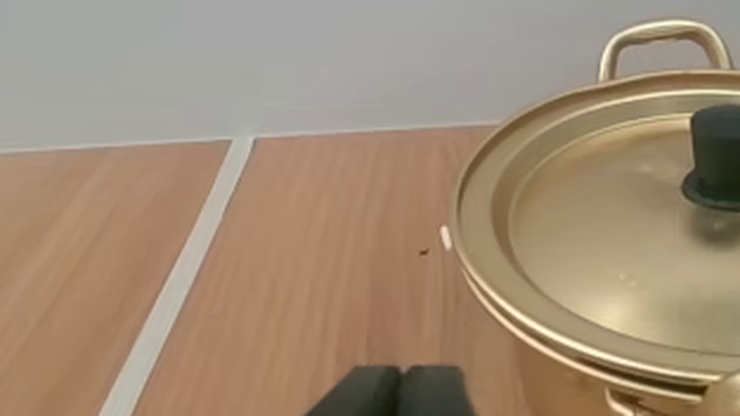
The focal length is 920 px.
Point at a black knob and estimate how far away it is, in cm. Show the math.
Location: (726, 178)
Edges: (728, 105), (728, 209)
Size in pixels = 209 - 105 = 104 px
Actual size ≈ 3.1 cm
Distance = focal length × actual size / size in pixels = 920 × 3.1 / 104 = 27.4 cm
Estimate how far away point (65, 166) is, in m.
0.49
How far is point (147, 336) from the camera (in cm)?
35.9
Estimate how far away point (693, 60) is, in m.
0.48
